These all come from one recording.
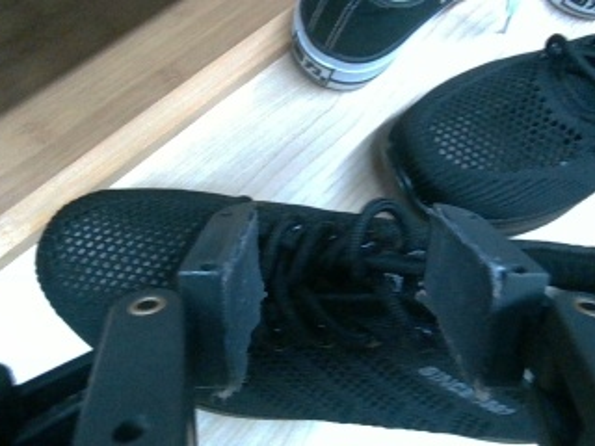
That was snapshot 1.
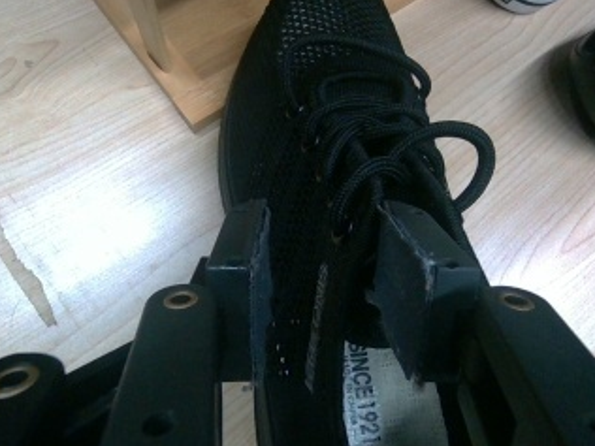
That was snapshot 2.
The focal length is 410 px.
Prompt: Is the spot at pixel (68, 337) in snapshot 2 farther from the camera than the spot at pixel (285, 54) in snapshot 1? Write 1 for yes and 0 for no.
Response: 0

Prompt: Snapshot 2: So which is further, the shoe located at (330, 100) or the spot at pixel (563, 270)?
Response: The spot at pixel (563, 270)

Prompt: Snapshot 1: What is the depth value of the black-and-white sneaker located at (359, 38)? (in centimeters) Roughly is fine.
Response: 22 cm

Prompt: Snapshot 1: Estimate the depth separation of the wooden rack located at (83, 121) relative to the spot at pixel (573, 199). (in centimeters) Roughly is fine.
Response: 4 cm

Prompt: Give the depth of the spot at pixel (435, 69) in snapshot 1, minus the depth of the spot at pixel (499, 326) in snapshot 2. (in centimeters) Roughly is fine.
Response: 21 cm

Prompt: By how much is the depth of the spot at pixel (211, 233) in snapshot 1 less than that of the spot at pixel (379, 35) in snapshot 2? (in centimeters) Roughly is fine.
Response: 10 cm

